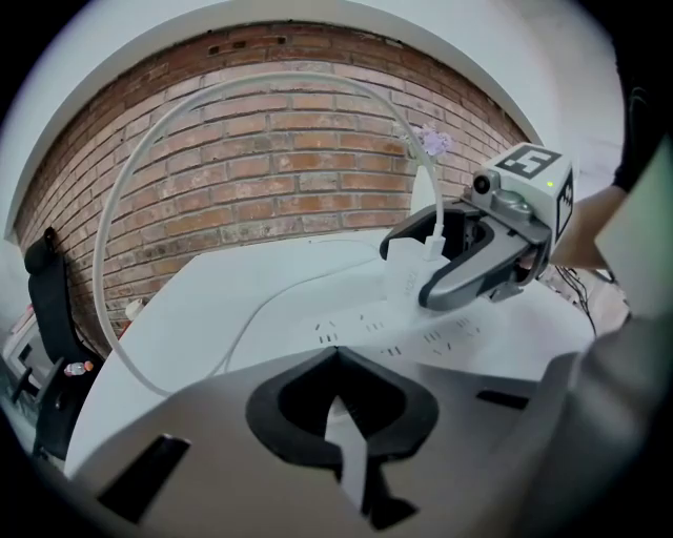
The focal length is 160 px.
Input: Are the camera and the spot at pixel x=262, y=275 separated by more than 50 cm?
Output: No.
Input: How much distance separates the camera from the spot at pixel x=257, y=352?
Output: 15.1 cm.
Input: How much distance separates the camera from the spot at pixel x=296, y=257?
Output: 35.3 cm.
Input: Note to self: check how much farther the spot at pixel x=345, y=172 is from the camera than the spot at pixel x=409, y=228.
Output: 27.7 cm.
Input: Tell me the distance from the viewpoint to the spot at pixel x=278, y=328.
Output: 18.3 cm.
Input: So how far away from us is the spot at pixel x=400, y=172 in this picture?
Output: 46.7 cm.
